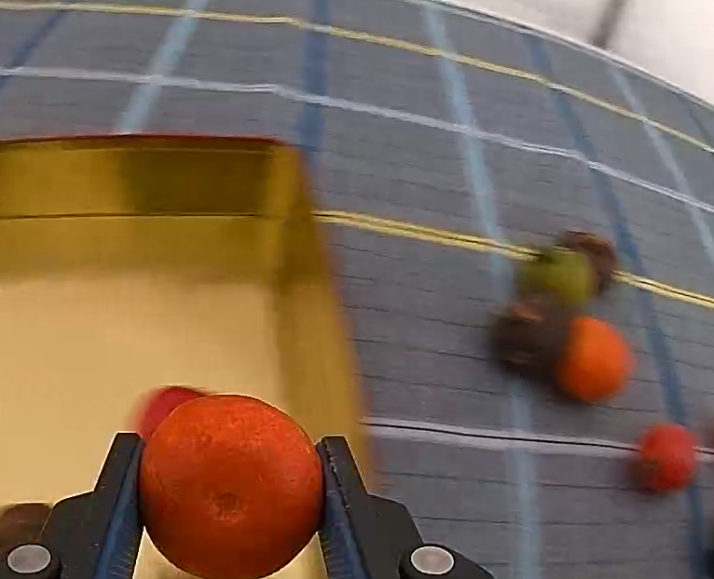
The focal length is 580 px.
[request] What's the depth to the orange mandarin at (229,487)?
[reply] 4.0 in
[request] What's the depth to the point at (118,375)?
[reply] 8.1 in
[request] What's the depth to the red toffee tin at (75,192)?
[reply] 9.2 in
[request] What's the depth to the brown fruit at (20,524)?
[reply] 5.6 in
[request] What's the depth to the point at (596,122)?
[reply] 17.2 in
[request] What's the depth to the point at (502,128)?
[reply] 15.2 in
